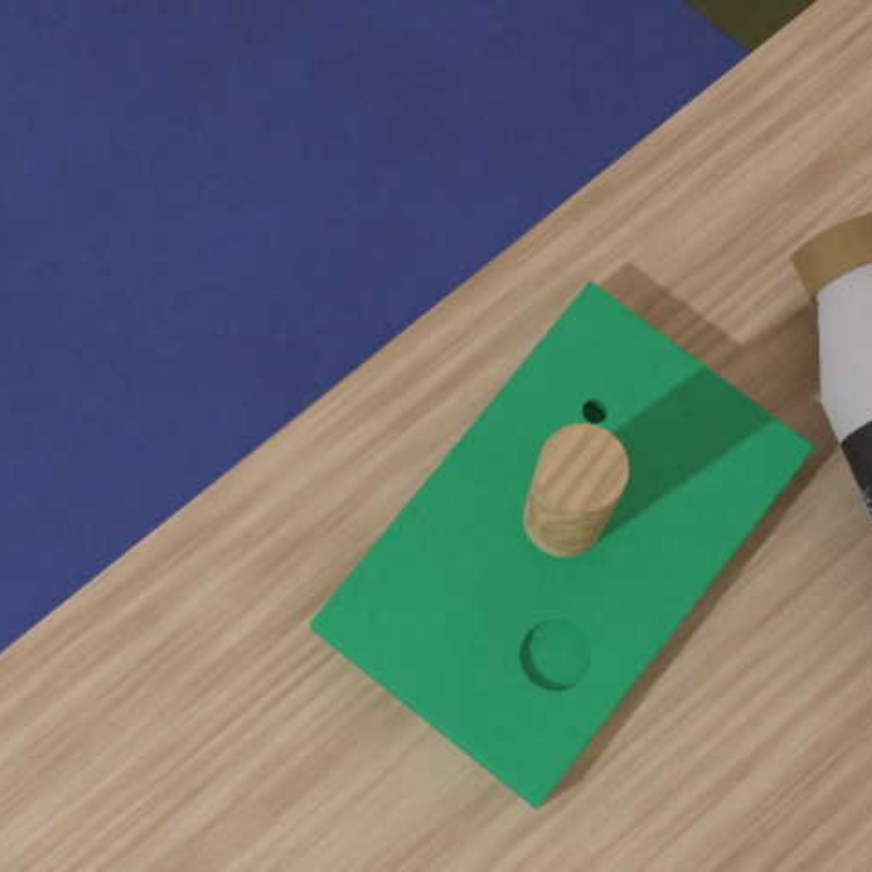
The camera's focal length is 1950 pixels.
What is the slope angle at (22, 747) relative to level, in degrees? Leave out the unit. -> 0
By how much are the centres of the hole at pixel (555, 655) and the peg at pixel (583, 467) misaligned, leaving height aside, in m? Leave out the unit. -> 0.038
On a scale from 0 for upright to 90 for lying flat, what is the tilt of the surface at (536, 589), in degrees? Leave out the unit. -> 90
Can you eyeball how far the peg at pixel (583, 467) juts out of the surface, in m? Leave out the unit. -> 0.056
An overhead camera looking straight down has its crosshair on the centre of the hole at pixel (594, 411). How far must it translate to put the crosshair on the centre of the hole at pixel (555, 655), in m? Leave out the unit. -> 0.069
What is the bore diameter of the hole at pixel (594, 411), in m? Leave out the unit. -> 0.007
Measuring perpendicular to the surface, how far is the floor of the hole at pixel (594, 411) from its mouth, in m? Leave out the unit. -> 0.009
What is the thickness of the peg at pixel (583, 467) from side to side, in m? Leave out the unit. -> 0.022
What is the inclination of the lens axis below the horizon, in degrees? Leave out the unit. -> 75
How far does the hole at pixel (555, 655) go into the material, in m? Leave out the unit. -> 0.003
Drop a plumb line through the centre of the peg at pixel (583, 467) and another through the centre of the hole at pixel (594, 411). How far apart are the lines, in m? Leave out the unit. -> 0.031
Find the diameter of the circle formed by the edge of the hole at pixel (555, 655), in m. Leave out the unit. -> 0.019
